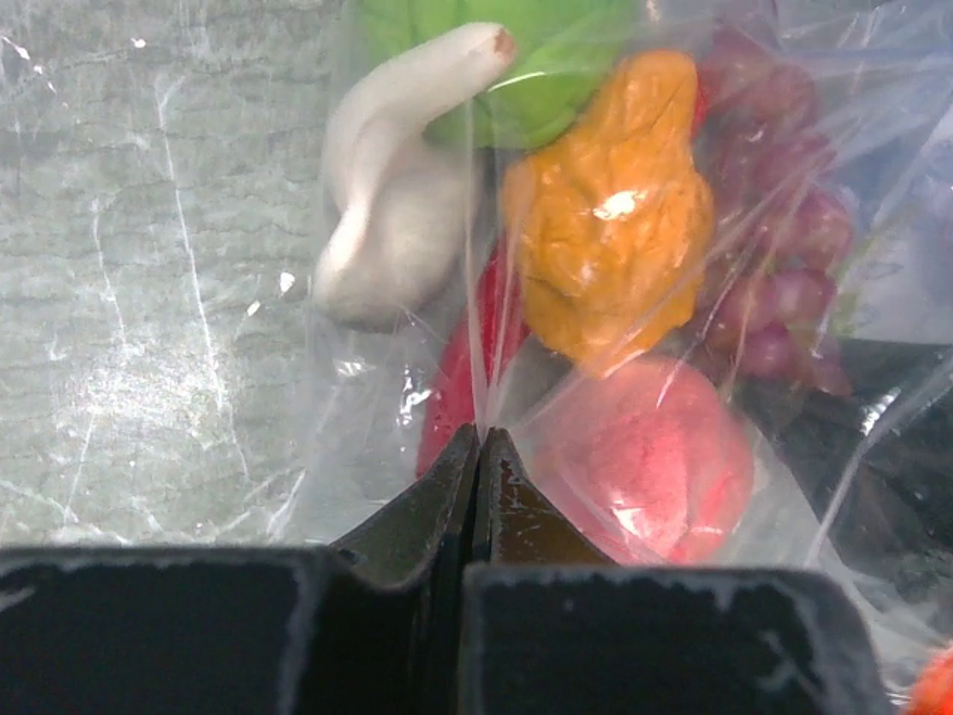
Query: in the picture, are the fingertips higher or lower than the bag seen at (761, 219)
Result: lower
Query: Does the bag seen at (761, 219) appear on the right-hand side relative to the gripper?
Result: yes
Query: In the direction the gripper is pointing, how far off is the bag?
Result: 0.088 m
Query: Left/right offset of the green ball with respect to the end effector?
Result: right 0.022 m
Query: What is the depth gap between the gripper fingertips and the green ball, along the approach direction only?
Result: 0.104 m
